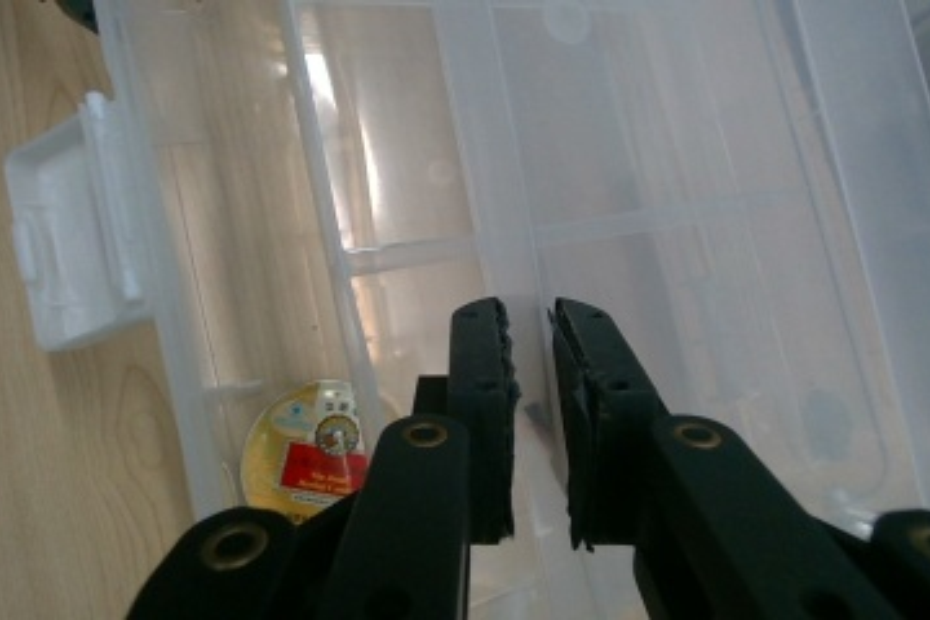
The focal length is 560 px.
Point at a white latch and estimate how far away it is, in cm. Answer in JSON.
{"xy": [68, 171], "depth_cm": 17.8}
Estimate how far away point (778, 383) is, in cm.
20.2
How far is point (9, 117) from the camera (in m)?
0.236
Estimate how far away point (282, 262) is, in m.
0.266
